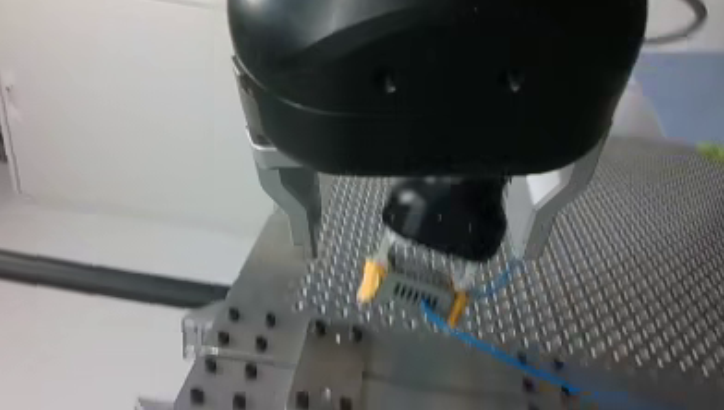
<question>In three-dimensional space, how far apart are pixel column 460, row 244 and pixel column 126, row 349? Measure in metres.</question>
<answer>1.244 m</answer>
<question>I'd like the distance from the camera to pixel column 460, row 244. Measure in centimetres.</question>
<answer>31.2 cm</answer>
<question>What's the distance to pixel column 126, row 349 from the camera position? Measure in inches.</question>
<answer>52.9 in</answer>
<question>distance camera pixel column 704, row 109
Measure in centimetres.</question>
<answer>120.1 cm</answer>
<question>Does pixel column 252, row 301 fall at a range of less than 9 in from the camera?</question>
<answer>no</answer>
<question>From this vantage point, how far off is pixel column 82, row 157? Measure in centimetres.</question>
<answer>170.5 cm</answer>
